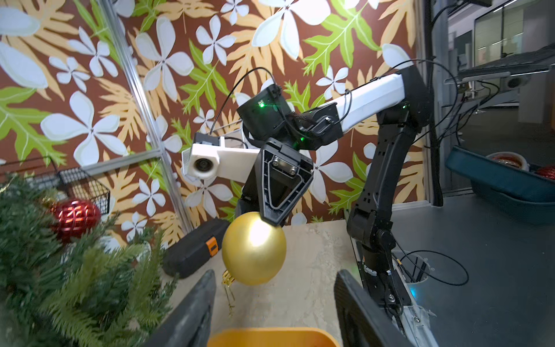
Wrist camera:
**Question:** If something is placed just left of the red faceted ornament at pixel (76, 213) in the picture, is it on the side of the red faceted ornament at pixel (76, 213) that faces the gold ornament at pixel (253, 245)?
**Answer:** no

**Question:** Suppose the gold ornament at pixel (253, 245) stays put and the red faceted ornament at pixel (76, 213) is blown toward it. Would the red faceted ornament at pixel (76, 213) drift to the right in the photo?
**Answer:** yes

